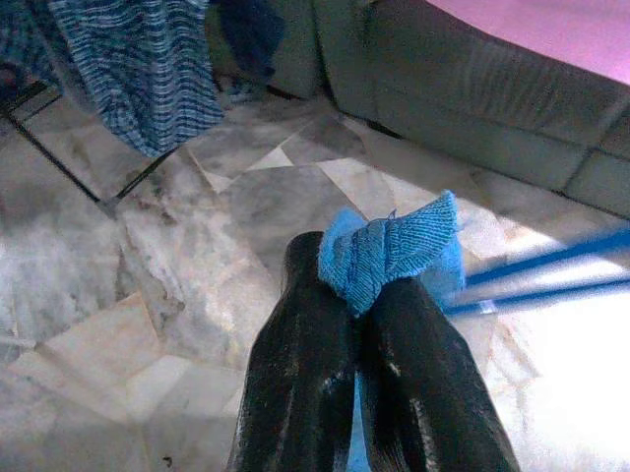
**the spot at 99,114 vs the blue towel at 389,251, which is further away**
the spot at 99,114

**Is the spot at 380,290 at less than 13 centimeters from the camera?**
yes

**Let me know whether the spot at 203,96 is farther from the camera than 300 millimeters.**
yes

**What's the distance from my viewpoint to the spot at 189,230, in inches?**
39.7 inches

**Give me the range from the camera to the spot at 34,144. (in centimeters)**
88.4 centimeters

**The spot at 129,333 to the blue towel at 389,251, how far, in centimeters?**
92.2 centimeters

